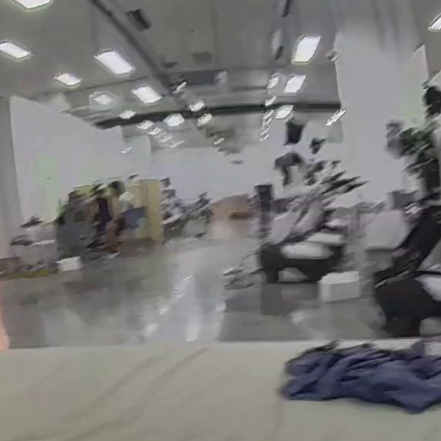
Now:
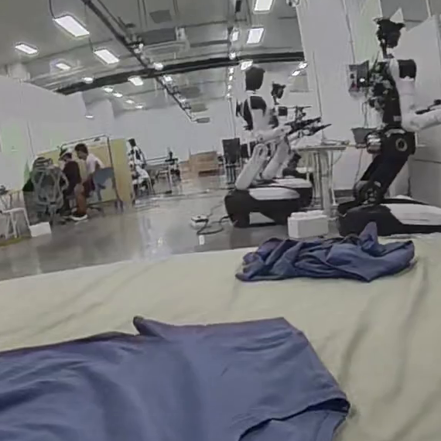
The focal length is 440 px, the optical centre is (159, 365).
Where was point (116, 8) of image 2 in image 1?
[159, 46]
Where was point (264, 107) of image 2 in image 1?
[302, 163]
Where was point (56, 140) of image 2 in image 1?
[91, 174]
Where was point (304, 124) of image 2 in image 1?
[341, 182]
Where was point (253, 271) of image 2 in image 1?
[297, 388]
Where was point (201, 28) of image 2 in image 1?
[242, 72]
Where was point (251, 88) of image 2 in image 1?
[290, 142]
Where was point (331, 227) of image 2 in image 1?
[364, 294]
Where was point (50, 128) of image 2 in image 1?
[86, 161]
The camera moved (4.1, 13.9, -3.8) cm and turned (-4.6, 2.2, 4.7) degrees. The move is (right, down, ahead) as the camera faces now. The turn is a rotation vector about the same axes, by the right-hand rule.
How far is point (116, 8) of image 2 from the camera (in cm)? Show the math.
Same point in image 1: (159, 46)
Lens distortion: too large to triangulate
Depth ≈ 646.3 cm
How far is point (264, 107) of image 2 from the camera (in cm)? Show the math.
Same point in image 1: (302, 163)
Lens distortion: too large to triangulate
Depth ≈ 353.5 cm
